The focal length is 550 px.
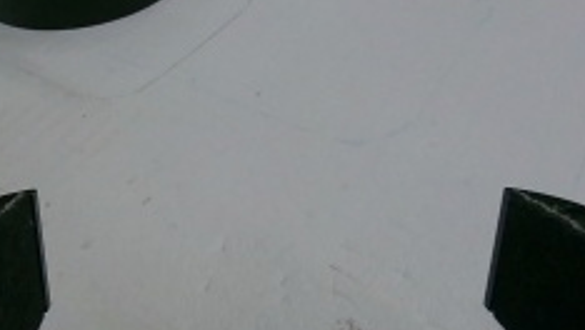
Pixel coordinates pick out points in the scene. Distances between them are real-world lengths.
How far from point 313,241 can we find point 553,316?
131mm

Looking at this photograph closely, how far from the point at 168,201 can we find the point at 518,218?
0.160 metres

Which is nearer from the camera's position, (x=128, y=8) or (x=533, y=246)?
(x=533, y=246)

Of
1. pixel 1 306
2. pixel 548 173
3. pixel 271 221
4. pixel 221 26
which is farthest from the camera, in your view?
pixel 221 26

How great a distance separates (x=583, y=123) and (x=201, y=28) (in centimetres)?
20.6

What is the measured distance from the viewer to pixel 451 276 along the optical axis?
8.15 inches

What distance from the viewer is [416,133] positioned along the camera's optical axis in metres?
0.264

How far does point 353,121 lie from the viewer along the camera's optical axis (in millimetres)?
269

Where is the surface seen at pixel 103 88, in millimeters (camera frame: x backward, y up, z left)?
(-285, 42, 102)

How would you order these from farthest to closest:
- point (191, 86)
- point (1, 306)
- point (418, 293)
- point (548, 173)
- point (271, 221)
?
point (191, 86)
point (548, 173)
point (271, 221)
point (418, 293)
point (1, 306)

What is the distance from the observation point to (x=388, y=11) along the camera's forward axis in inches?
13.51

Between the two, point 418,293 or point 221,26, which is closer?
point 418,293

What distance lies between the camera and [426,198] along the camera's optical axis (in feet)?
0.767

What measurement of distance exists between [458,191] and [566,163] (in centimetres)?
5.1

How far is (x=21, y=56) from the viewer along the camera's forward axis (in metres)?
0.309

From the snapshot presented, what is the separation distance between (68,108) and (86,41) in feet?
0.214

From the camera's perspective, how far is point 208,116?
0.887ft

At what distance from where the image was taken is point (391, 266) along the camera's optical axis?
0.209 metres

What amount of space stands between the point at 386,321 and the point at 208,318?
0.062 m

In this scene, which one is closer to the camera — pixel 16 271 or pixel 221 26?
pixel 16 271

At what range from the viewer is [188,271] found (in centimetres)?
20.3

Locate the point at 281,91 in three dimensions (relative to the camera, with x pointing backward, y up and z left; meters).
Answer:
(-0.285, 0.038, 0.007)

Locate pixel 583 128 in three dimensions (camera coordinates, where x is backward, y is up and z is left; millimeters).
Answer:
(-268, 16, -129)
